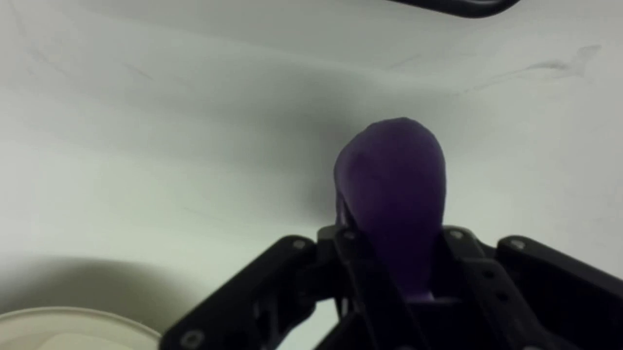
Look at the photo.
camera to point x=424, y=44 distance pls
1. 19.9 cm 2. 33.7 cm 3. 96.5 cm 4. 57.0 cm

1.

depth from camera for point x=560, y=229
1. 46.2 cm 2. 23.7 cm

2.

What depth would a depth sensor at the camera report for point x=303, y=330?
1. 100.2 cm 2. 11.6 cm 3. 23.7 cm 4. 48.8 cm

3.

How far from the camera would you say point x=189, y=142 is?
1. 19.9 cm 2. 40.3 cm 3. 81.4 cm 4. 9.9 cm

1.

